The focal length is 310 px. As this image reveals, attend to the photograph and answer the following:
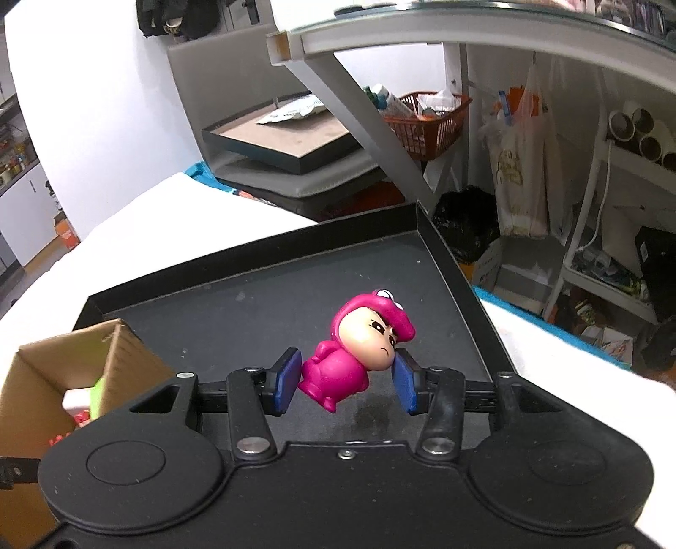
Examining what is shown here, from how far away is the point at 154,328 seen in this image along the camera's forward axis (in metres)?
0.285

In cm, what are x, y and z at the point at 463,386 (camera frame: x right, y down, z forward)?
(3.3, 3.1, 8.3)

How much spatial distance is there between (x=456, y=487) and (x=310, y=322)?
22.2cm

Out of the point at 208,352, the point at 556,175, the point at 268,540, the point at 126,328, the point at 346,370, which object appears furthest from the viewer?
the point at 556,175

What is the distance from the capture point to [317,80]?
0.316 metres

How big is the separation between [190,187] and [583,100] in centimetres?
80.7

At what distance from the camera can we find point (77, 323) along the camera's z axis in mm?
271

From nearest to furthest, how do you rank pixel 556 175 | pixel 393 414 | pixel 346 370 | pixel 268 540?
pixel 268 540 → pixel 346 370 → pixel 393 414 → pixel 556 175

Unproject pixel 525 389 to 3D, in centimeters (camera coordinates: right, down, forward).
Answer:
(5.2, 3.2, 7.7)

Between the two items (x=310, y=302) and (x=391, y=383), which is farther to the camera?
(x=310, y=302)

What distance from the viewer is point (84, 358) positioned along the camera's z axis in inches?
6.65

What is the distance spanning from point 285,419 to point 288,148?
540 mm

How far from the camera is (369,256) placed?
303 mm

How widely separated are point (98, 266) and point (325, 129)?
0.554 meters

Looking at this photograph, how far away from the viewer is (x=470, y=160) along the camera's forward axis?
0.697 meters

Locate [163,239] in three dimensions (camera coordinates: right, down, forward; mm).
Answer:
(-285, -61, 428)

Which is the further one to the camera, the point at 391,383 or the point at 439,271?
the point at 439,271

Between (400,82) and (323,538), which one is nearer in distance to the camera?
(323,538)

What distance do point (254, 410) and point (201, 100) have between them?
86.6 centimetres

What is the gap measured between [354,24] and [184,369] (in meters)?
0.343

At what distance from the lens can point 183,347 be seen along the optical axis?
0.262m

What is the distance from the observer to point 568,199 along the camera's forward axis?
17.14 inches

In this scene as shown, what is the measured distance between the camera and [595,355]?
0.179m
